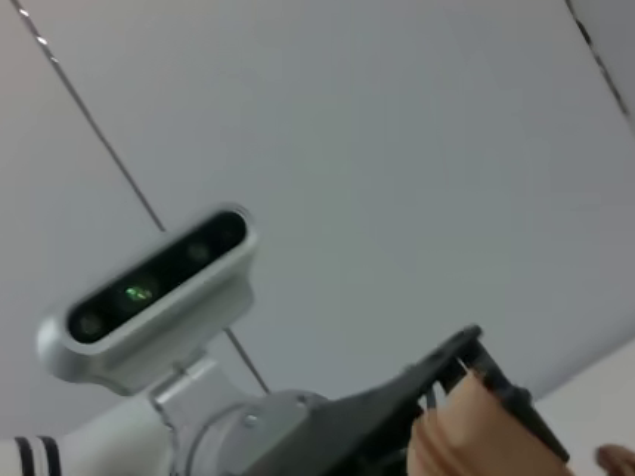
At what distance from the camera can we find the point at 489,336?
0.83m

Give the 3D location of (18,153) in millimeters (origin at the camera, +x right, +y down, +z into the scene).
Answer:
(-248, -70, 752)

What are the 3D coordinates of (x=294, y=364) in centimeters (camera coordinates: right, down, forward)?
(-2.1, 11.4, 80.5)

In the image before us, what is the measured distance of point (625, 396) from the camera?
736mm

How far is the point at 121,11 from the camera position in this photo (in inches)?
29.82

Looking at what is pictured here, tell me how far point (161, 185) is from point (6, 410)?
0.23 m

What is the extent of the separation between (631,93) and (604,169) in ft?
0.23

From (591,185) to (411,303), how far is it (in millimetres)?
203

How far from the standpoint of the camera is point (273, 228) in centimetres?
79.2

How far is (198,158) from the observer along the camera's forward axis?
776mm

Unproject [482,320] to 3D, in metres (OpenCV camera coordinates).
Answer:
(0.153, 0.076, 0.829)

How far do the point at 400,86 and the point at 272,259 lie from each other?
192mm

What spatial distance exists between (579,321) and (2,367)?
0.52 metres

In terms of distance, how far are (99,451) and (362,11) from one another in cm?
47.0

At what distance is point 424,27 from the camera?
80.0 centimetres

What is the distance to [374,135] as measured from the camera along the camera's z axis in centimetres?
80.0

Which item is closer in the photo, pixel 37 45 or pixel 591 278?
pixel 37 45

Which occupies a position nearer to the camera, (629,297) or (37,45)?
(37,45)

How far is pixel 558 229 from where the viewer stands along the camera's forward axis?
0.83m

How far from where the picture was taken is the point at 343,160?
2.617 feet
